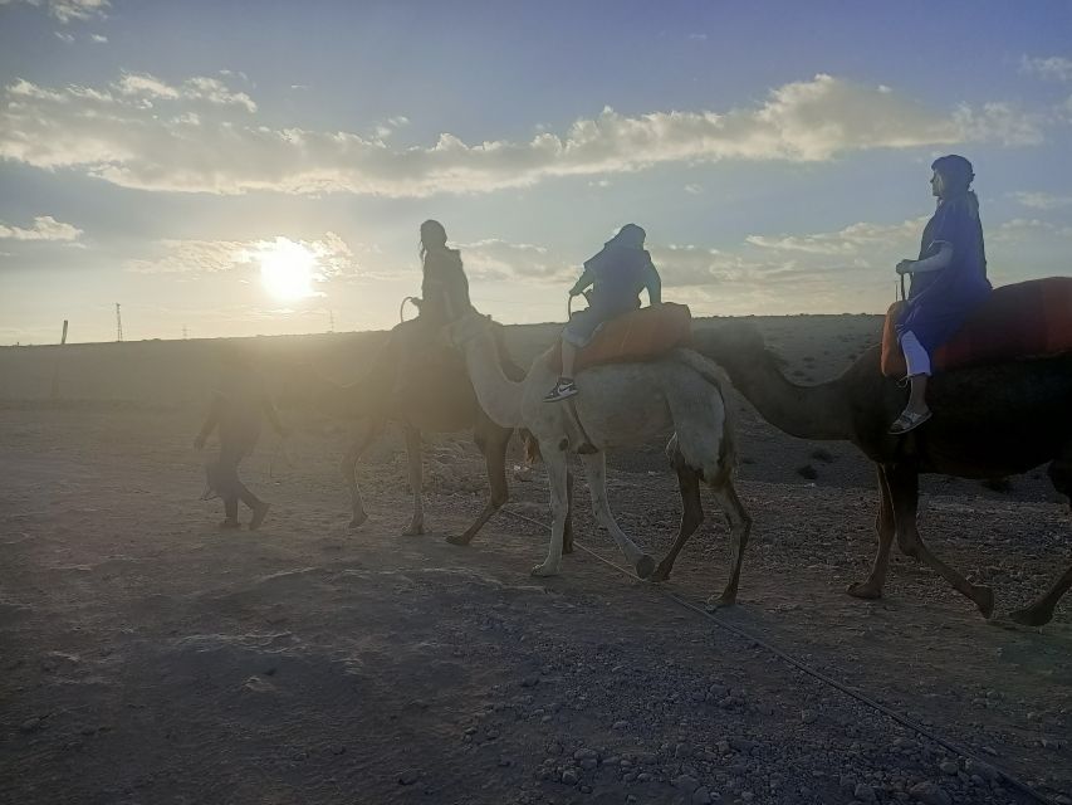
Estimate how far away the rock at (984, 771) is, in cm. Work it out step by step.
Edge pixels: (963, 760), (1000, 778)
Physical size ≈ 19.9 cm
Apparent size = √((1000 − 963)² + (778 − 760)²) = 41 px
Focal length ≈ 770 px
Depth = focal length × physical size / apparent size = 770 × 19.9 / 41 = 373.7 cm
